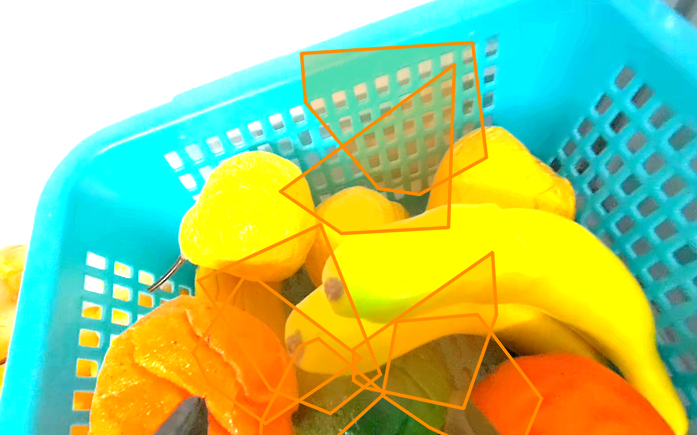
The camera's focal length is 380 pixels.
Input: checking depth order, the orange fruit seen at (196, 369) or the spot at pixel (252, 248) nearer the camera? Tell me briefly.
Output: Looks like the orange fruit seen at (196, 369).
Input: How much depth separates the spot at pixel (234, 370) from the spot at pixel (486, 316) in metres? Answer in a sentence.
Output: Depth difference is 0.036 m.
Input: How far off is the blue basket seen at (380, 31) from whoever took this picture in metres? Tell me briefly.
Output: Approximately 0.174 m.
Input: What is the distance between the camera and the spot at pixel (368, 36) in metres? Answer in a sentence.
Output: That's 0.173 m.
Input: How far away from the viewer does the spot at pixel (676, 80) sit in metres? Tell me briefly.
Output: About 0.144 m from the camera.
